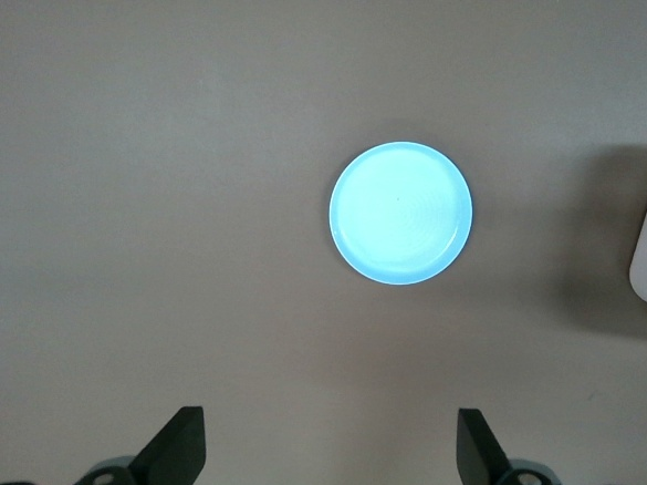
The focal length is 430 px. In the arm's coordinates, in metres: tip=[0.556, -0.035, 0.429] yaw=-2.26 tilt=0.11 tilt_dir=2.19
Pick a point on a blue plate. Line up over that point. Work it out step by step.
Blue plate: pixel (402, 199)
Going straight down, the gripper lands at: (358, 254)
Gap right in the image ≈ 0.059 m
Gap up in the image ≈ 0.072 m
Image right, in the arm's axes = (cos(yaw), sin(yaw)) = (cos(-2.26), sin(-2.26)) = (-0.636, -0.772)
Image up, in the arm's axes = (-sin(yaw), cos(yaw)) = (0.772, -0.636)
Move = gap right · image right + gap up · image up = 0.059 · (-0.636, -0.772) + 0.072 · (0.772, -0.636) = (0.018, -0.091) m
Target = tip + move = (0.556, -0.035) + (0.018, -0.091) = (0.574, -0.126) m
Distance to move = √(0.018² + (-0.091)²) = 0.093 m
Lined up to begin with (within 0.02 m)? 0.093 ≥ 0.02, so no
